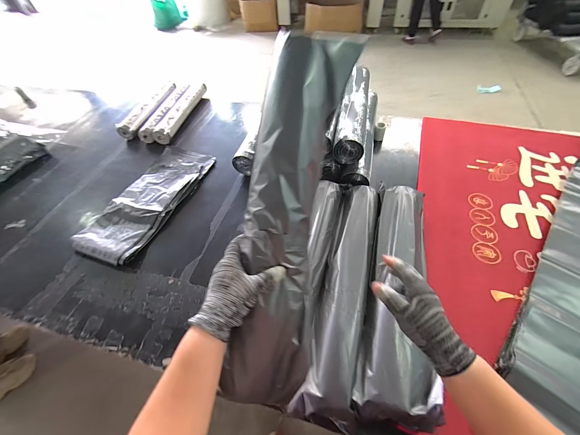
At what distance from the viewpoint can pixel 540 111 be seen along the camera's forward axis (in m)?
1.975

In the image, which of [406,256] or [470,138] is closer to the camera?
[406,256]

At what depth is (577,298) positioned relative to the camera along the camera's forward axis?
0.603 metres

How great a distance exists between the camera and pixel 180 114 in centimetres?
114.9

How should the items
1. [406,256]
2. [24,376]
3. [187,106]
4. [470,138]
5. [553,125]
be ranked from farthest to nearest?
1. [553,125]
2. [24,376]
3. [187,106]
4. [470,138]
5. [406,256]

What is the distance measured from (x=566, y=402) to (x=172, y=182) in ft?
3.873

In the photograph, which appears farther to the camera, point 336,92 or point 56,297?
point 56,297

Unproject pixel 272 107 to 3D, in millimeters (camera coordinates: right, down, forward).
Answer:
(-29, -180, 424)

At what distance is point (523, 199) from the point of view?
828mm

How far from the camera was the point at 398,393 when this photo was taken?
48.9 cm

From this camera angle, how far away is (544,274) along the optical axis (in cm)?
65.8

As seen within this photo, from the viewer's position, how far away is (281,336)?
387mm

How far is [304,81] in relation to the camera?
42.1 cm

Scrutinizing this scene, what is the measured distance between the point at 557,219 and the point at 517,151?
30.8 centimetres

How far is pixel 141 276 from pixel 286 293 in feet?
1.826

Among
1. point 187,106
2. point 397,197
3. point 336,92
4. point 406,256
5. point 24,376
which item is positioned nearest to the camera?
point 336,92

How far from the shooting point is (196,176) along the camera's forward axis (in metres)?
0.977

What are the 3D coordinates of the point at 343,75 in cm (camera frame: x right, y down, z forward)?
(9.1, -24.3, 44.4)

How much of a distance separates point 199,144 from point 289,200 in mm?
823

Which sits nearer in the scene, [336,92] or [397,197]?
[336,92]

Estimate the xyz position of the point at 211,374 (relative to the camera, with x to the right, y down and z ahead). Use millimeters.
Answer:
(-100, 199, 331)

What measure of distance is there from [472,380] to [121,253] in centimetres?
85.7

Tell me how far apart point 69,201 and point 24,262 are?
23.3cm
